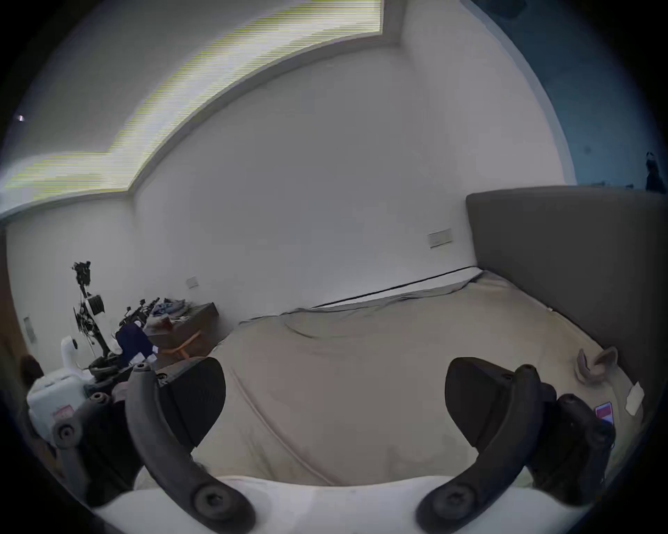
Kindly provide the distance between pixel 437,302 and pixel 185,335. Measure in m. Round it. roughly 1.9m
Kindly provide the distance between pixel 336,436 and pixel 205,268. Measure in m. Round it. roughly 1.7m
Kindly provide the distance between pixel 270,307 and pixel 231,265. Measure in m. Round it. roughly 0.5m
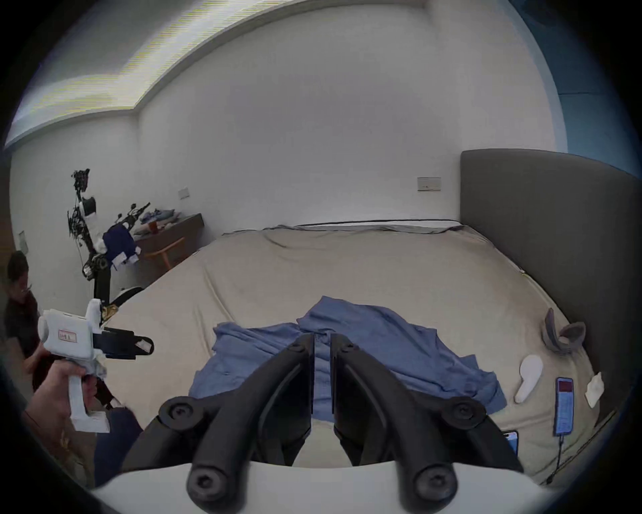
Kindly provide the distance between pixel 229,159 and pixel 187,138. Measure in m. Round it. roughly 0.6m
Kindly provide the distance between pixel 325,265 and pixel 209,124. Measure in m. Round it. roughly 1.6m
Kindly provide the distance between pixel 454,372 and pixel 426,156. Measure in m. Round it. roughly 1.3m
